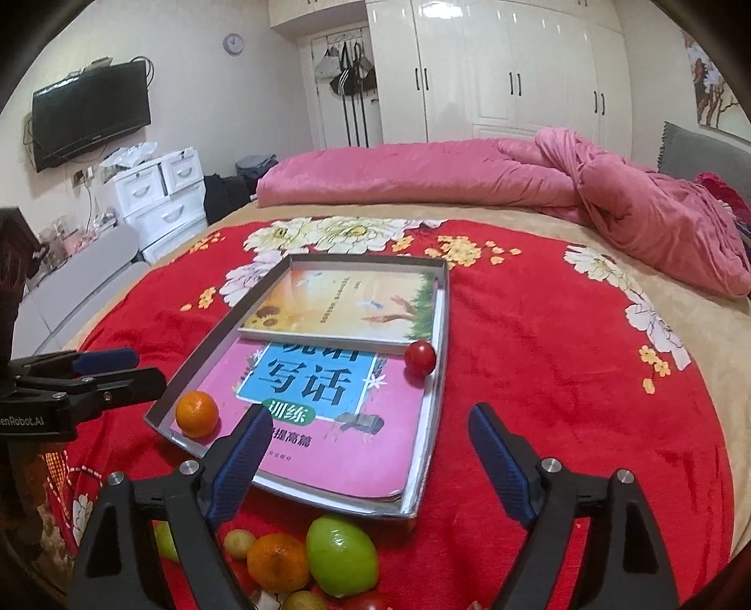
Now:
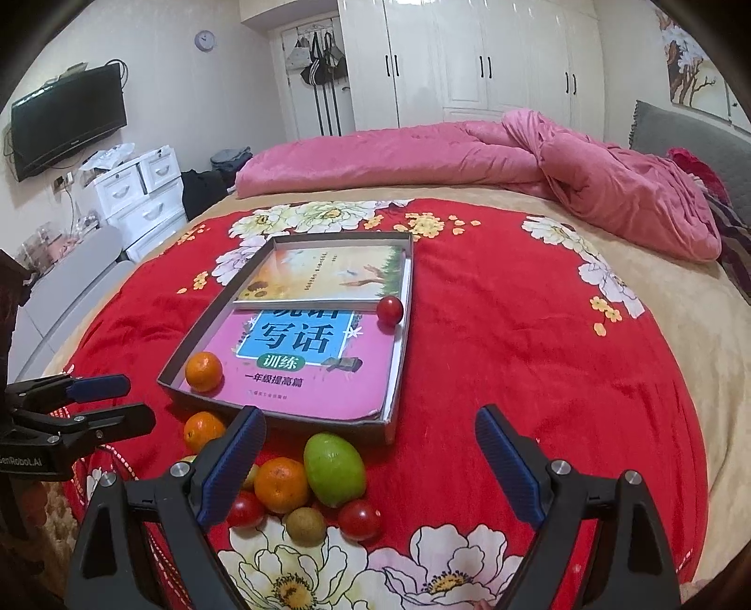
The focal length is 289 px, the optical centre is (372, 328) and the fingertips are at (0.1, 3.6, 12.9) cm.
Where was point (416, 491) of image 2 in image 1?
[439, 587]
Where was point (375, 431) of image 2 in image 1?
[395, 521]
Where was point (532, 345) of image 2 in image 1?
[579, 405]
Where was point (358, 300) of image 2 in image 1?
[382, 341]
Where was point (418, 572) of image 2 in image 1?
out of view
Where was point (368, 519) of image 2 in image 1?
out of view
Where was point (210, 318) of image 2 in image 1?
[211, 346]
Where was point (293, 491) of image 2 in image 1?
[291, 576]
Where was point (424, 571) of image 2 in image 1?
out of view
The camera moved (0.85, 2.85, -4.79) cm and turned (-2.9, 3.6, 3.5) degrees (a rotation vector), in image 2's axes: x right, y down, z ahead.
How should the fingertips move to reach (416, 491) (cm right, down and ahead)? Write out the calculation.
Match in image 1: (439, 587)
Lens distortion: too large to triangulate
Estimated depth ≈ 16.8 cm
Right of the camera ≈ 2.9 cm
Down from the camera ≈ 10.8 cm
From the fingertips = (right, down, depth) - fingertips = (2.9, 10.8, 16.8) - (0.1, 3.6, 12.9) = (2.8, 7.2, 3.9) cm
Between the fingers? no
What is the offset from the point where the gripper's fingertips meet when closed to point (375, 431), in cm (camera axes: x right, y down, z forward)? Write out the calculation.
Match in image 1: (395, 521)
Lens distortion: too large to triangulate
Estimated depth ≈ 18.5 cm
Right of the camera ≈ 0.2 cm
Down from the camera ≈ 6.9 cm
From the fingertips = (right, down, depth) - fingertips = (0.2, 6.9, 18.5) - (0.1, 3.6, 12.9) = (0.1, 3.3, 5.6) cm
Between the fingers? no
